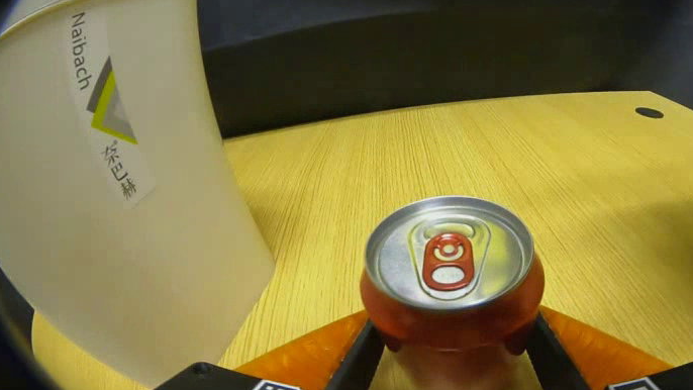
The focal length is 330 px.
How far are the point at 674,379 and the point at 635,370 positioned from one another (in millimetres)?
18

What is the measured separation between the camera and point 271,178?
1.301 feet

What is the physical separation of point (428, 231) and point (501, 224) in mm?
23

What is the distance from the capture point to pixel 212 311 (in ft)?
0.622

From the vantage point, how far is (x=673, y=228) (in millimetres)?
155

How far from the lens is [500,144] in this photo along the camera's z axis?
1.107ft

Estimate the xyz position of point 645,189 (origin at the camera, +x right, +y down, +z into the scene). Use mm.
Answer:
(269, -4, 203)

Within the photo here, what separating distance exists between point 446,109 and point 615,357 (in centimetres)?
44.8

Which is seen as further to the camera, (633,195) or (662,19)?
(662,19)

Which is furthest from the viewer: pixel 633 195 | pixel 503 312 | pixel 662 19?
pixel 662 19

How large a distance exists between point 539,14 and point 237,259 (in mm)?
513

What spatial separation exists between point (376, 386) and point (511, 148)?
309mm

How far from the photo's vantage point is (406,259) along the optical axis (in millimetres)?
93

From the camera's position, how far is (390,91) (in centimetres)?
47.1

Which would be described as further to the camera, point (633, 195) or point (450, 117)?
point (450, 117)

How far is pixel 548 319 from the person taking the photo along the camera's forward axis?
0.343ft

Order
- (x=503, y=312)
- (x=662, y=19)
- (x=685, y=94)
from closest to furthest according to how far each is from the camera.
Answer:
(x=503, y=312) → (x=662, y=19) → (x=685, y=94)

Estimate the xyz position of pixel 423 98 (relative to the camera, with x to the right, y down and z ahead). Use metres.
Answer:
(0.114, -0.173, 0.476)

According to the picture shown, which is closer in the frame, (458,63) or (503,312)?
(503,312)

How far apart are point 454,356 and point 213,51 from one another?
0.503 m

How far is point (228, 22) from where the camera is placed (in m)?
0.388

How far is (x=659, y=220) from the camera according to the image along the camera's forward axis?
6.61 inches

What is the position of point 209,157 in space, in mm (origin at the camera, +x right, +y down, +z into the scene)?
(-91, -25, 195)
